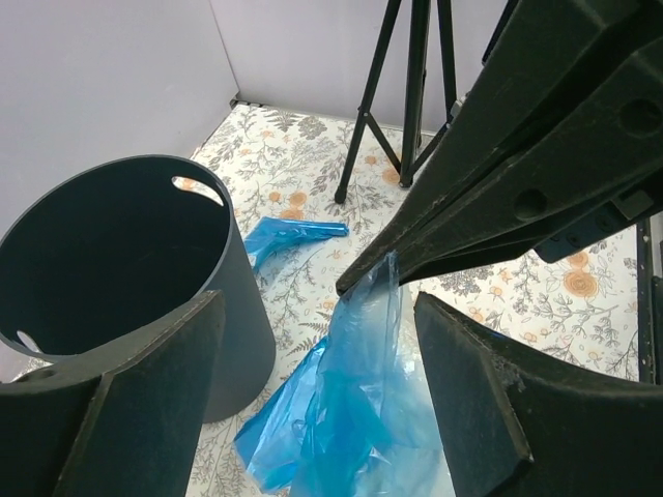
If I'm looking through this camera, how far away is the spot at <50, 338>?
Measured from the camera, the spot at <50, 338> is 32.8 centimetres away.
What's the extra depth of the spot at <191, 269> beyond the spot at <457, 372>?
Depth-wise, the spot at <191, 269> exceeds the spot at <457, 372> by 37.6 centimetres.
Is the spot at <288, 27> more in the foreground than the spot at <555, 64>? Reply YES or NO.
NO.
